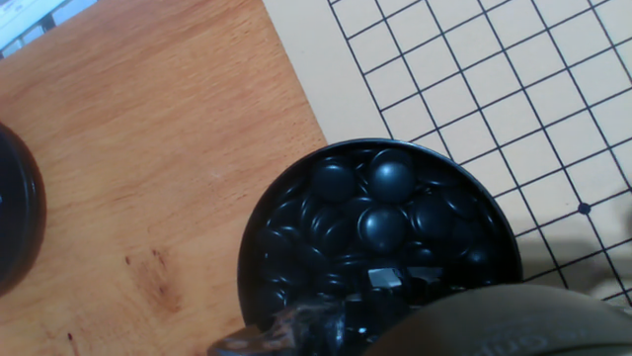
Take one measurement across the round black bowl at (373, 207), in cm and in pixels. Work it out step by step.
Physical span: about 11.9 cm
Edges: (243, 239), (498, 209)
Span in pixels = sqrt((498 - 243)^2 + (239 - 209)^2) = 257 px
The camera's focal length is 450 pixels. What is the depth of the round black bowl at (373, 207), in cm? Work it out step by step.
Distance from the camera = focal length * physical span / span in pixels = 450 * 11.9 / 257 = 20.8 cm
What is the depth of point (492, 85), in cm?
23.8
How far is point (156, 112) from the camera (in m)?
0.28
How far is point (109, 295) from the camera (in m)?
0.28
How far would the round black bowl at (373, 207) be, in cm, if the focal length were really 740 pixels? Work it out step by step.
Distance from the camera = focal length * physical span / span in pixels = 740 * 11.9 / 257 = 34.3 cm
